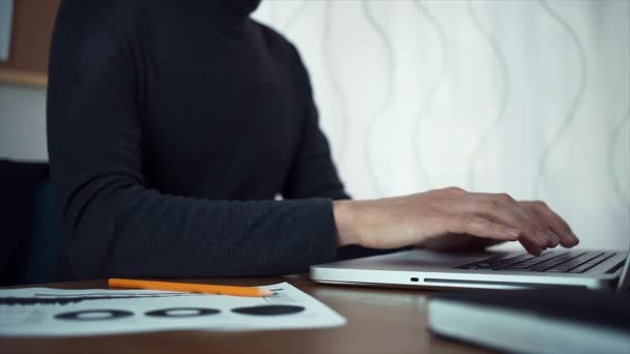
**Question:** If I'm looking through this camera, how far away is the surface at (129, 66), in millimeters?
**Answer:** 1267 millimeters

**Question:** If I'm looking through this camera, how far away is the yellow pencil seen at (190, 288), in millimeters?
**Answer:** 890 millimeters

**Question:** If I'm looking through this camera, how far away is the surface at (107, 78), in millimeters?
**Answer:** 1207 millimeters

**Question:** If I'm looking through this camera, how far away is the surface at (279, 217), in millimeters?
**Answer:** 1057 millimeters

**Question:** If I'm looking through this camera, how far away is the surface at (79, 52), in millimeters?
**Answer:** 1198 millimeters

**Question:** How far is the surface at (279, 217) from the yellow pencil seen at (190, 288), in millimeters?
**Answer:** 197 millimeters

